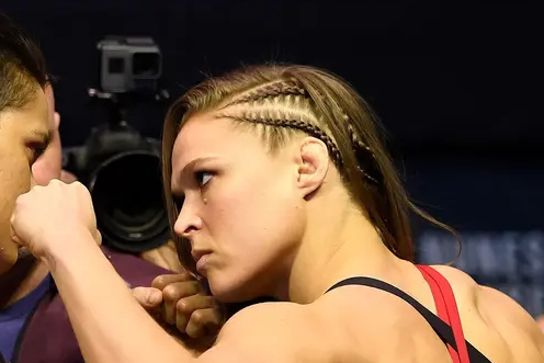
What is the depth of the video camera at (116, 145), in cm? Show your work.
Edges: (113, 35), (118, 250)
Real size ~ 24.5 cm
Size in the image = sqrt((118 - 113)**2 + (250 - 35)**2) = 215 px
Focal length ~ 3480 px
Depth = focal length * real size / size in the image = 3480 * 24.5 / 215 = 396.6 cm
